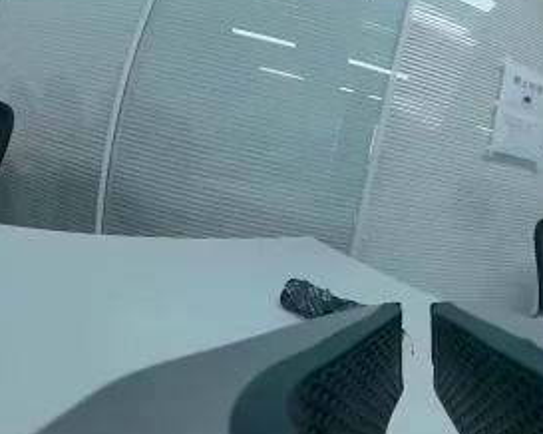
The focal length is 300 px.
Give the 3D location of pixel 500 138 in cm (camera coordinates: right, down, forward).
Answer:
(97.4, -32.9, 101.3)

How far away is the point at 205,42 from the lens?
1.133 metres

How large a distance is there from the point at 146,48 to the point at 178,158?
45.7 centimetres

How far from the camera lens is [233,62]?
113.4 cm

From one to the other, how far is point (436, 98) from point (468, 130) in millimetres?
204

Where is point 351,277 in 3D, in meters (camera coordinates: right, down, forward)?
(0.209, 0.172, 0.825)

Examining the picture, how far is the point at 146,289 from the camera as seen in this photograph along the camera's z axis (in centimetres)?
61.2

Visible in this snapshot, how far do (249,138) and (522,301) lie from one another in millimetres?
1515

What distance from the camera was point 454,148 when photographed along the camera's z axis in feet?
3.485

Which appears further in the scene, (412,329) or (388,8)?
(388,8)

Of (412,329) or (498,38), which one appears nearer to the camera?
(412,329)

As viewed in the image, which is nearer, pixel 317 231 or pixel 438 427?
pixel 438 427

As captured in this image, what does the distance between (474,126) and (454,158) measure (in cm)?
17.5

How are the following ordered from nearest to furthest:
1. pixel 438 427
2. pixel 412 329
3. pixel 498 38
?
1. pixel 438 427
2. pixel 412 329
3. pixel 498 38

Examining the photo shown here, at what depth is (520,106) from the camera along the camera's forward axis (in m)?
0.962

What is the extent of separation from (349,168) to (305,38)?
0.547 meters

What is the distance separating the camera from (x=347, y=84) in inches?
42.76

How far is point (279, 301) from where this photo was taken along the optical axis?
0.647 metres

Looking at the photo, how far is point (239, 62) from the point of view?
1.130m

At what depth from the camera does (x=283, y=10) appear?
1063 millimetres

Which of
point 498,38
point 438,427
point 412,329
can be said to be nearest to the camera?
point 438,427

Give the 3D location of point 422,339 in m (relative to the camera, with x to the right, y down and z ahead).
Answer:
(0.272, 0.254, 0.532)

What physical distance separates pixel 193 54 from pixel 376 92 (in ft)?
2.438
